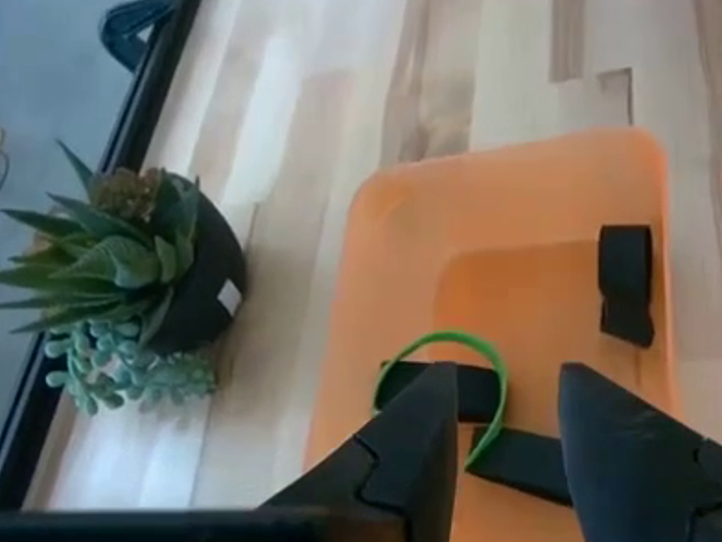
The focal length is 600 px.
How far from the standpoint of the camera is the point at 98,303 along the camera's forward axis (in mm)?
292

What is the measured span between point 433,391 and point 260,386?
25.3 cm

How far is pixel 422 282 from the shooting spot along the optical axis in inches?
11.42

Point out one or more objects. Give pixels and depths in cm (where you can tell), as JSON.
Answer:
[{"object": "green rubber band", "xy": [477, 362]}, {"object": "orange bin", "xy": [411, 240], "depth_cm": 27.7}]

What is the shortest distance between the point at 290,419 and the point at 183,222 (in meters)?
0.11

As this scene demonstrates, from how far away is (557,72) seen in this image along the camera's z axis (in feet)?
1.02

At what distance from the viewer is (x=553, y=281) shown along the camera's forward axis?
262 mm

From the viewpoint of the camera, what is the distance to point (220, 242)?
33.5 centimetres

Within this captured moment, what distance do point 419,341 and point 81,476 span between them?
240 millimetres

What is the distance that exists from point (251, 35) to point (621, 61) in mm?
296

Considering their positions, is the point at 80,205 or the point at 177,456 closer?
the point at 80,205

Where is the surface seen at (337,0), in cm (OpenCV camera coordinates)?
(-1.5, -19.5, 44.1)

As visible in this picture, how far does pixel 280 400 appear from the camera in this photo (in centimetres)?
32.0

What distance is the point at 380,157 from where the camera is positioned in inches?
13.94

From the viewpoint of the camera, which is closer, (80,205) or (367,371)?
(367,371)

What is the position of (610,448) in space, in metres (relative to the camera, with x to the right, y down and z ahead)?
(0.033, 0.024, 0.075)

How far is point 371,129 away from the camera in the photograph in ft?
1.21

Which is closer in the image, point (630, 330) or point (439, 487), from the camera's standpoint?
point (439, 487)
